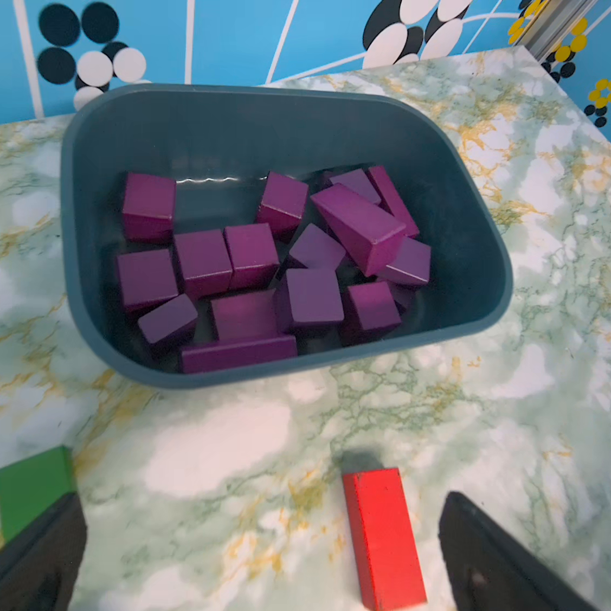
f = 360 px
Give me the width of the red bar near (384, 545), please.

about 0.033 m

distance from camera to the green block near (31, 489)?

about 0.164 m

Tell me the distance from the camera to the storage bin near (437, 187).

about 0.261 m

